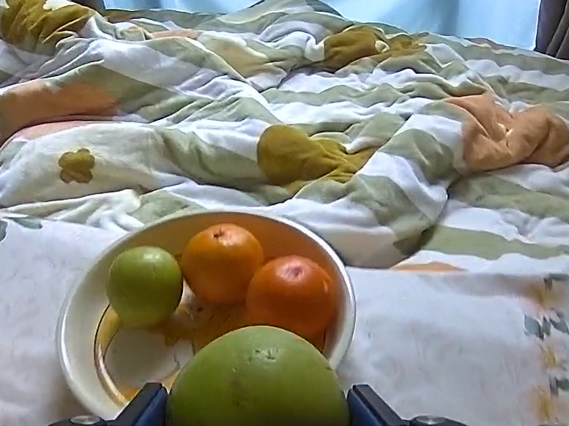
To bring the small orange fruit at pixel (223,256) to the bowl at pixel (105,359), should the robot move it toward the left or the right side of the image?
left

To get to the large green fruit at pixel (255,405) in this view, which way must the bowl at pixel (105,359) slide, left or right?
right

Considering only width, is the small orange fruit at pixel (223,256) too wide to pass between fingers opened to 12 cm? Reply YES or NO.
NO

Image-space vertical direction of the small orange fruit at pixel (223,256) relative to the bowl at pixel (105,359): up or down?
up

